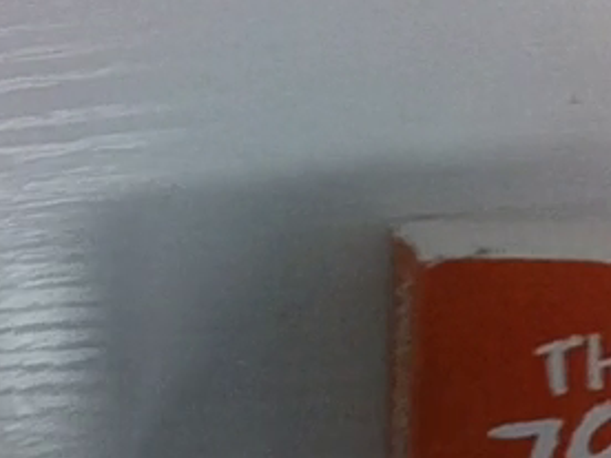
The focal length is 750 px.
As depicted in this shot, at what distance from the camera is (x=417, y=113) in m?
0.112

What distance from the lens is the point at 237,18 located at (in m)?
0.109

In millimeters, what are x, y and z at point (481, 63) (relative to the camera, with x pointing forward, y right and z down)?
(111, 26, -26)

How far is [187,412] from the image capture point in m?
0.121

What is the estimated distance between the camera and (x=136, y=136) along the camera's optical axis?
0.368 feet

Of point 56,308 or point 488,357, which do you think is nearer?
point 488,357

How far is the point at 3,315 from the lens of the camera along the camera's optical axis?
0.383 feet

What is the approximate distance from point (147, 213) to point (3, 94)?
0.030 metres

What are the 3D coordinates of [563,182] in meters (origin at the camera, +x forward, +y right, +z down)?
(0.115, 0.041, -0.008)

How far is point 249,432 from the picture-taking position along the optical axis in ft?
0.399

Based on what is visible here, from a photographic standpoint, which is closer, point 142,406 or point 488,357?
point 488,357

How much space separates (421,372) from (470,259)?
1.6cm

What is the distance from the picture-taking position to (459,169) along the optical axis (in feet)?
0.374

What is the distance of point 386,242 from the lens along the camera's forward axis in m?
0.116

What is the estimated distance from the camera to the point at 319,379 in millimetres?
120

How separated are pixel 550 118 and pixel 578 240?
0.020 m

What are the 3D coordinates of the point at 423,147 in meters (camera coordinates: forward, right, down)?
(0.113, 0.018, -0.013)

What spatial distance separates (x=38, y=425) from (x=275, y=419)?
4.1cm

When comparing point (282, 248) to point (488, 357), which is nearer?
point (488, 357)

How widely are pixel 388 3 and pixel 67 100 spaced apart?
0.050m

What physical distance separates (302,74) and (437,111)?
2.1 centimetres
